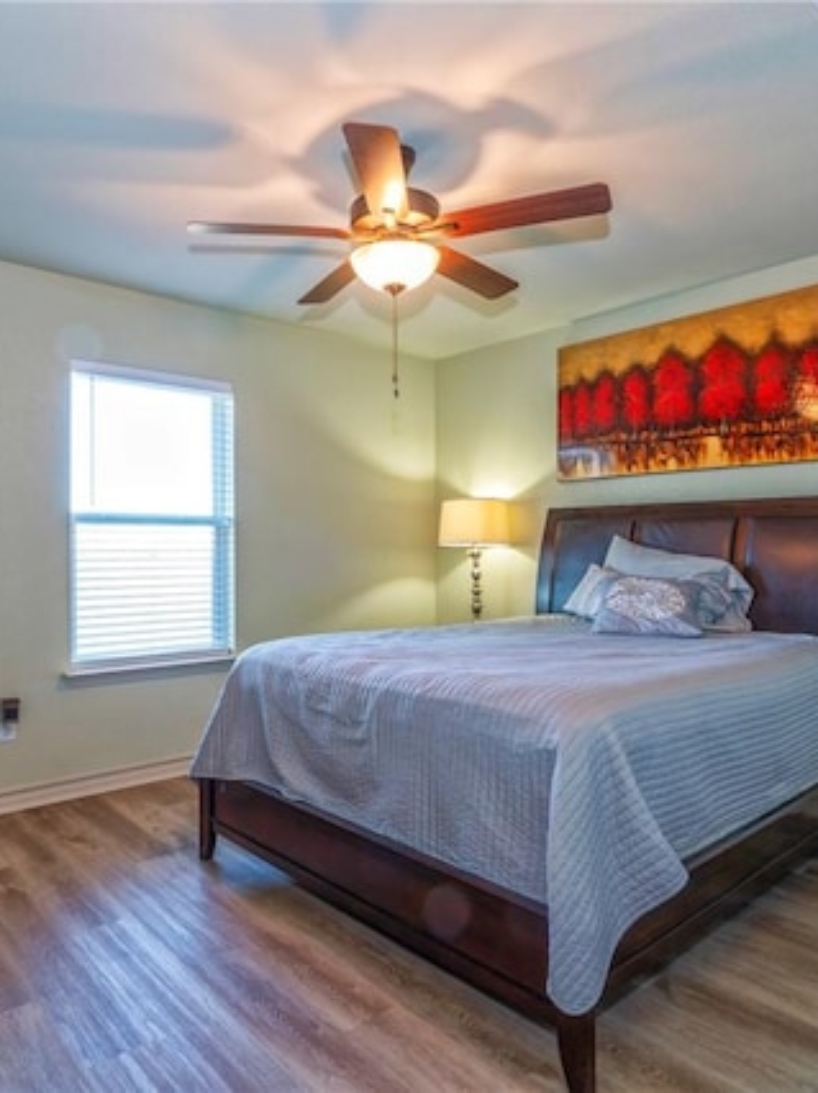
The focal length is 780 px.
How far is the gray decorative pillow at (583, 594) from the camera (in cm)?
372.1
